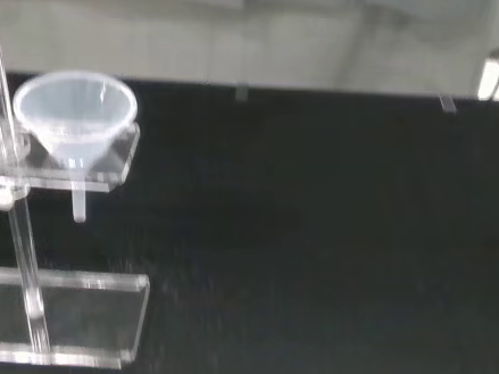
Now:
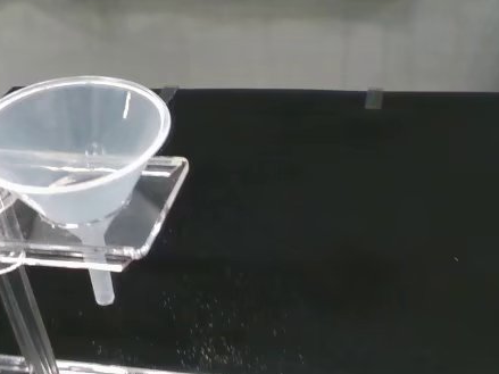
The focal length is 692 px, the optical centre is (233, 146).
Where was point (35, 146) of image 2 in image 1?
[47, 115]
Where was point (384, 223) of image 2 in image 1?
[250, 181]
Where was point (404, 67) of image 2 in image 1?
[262, 66]
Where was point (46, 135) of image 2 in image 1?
[53, 108]
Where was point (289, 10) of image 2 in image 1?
[170, 13]
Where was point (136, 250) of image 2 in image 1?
[119, 179]
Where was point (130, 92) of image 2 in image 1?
[105, 83]
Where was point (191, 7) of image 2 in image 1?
[84, 3]
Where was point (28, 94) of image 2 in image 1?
[45, 82]
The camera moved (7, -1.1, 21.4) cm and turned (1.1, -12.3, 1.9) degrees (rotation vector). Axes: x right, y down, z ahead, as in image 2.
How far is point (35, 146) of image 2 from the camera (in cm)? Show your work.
Same point in image 1: (47, 115)
Lens distortion: small
Corrected for the turn = (47, 115) rotated by (-1.1, 12.3, -1.9) degrees = (199, 133)
Disparity in x = 199 - 35 = 164 px
Pixels from centre = 199 - 233 = -34 px
Depth = (focal length * move right - pixels from centre * move ahead) / disparity = (692 * 7 - (-34) * 21.4) / 164 = (4844 - (-727.6)) / 164 = 5571.6 / 164 = 34.0 cm
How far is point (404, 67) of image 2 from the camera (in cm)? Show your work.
Same point in image 1: (262, 66)
Lens distortion: small
Corrected for the turn = (262, 66) rotated by (-1.1, 12.3, -1.9) degrees = (412, 74)
Disparity in x = 412 - 404 = 8 px, too small to triangulate
Depth by eye ≈ 118.5 cm
